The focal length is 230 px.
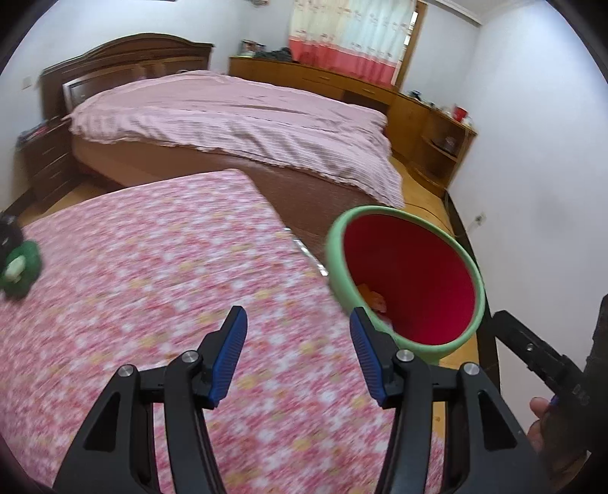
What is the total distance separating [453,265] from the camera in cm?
33.2

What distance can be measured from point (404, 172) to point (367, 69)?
1.564 metres

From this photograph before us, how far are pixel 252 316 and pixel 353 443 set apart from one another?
0.147 m

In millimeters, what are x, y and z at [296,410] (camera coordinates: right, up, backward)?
(-4, -127, -155)

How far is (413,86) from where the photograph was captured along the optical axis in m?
2.258

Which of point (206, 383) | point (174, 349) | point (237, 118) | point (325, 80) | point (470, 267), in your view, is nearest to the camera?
point (206, 383)

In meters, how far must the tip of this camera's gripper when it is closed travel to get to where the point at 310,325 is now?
0.089

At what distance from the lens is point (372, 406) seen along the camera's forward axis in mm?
165

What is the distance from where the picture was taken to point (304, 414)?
0.154 m

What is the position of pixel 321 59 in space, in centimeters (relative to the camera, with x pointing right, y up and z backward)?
(26.2, 249.1, -226.4)

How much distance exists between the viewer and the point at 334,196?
26.86 inches

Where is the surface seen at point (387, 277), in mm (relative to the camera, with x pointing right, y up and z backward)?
(175, -53, -450)

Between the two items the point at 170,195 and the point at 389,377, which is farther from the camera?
the point at 170,195

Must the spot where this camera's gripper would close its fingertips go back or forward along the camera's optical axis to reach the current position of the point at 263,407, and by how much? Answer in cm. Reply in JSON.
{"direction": "forward", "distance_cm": 2.2}

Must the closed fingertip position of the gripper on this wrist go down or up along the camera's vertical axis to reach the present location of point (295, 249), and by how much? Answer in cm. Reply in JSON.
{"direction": "up", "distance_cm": 3.7}

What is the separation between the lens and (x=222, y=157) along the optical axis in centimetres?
69.9

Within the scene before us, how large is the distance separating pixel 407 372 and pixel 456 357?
116.0 cm

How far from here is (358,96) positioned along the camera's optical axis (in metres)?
2.347

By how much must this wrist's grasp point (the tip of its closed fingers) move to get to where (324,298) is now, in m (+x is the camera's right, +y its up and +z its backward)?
(0.024, -0.014, -0.107)

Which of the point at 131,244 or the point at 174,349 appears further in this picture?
the point at 131,244

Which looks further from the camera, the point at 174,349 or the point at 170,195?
the point at 170,195

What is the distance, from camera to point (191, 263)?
233 millimetres

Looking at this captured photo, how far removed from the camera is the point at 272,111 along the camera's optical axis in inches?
39.56

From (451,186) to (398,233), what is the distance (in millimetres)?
2074

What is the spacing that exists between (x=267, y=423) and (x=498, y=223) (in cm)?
159.5

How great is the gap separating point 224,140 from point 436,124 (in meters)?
2.270

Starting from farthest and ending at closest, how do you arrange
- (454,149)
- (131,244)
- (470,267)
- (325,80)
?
1. (325,80)
2. (454,149)
3. (470,267)
4. (131,244)
